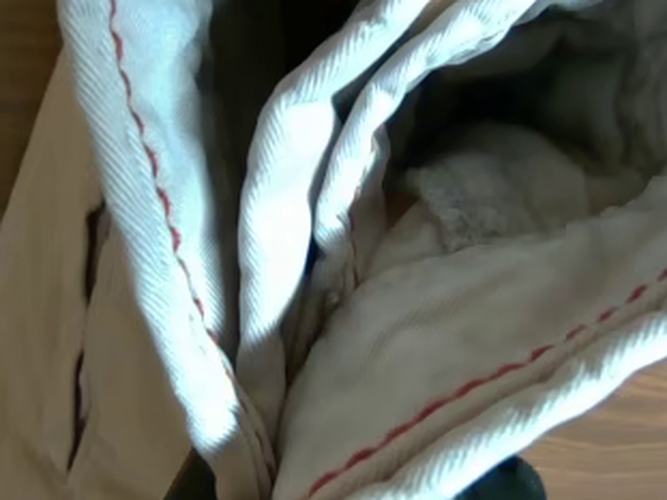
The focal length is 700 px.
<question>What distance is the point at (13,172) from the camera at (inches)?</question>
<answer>12 in</answer>
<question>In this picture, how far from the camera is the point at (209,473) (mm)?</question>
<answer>74 mm</answer>
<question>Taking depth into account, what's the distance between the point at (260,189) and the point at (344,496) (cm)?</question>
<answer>4 cm</answer>
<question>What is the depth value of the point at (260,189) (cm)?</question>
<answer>9 cm</answer>
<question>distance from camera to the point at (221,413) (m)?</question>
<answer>0.08 m</answer>
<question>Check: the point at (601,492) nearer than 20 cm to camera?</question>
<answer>No</answer>
